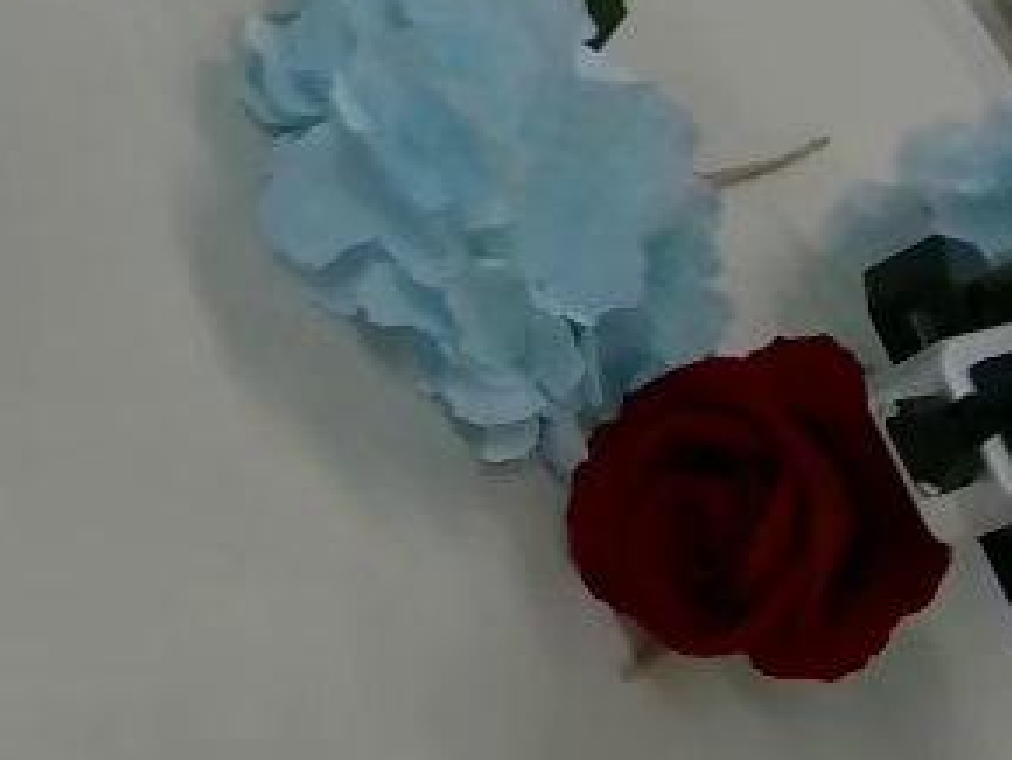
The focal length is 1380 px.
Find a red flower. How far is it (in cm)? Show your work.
Pixel: (775, 509)
Endpoints: (672, 371), (819, 678)
Apparent size = sqrt((819 - 672)^2 + (678 - 371)^2) = 340 px
Actual size ≈ 8.8 cm
Depth = focal length * actual size / apparent size = 1380 * 8.8 / 340 = 35.7 cm
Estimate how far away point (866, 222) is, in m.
0.53
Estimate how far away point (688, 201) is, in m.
0.33
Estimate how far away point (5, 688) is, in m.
0.28
